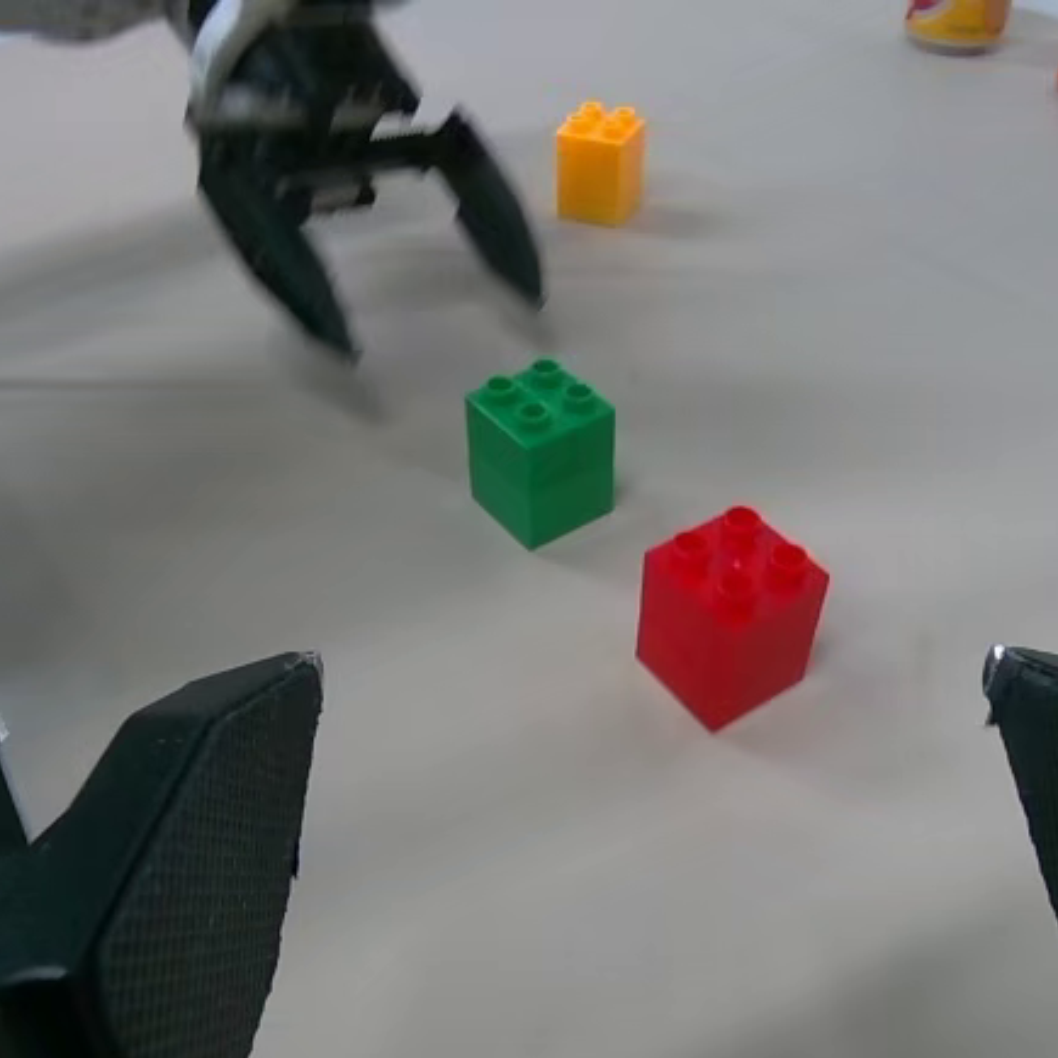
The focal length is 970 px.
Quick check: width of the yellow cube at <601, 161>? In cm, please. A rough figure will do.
4

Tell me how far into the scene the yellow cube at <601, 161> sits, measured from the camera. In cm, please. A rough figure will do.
40

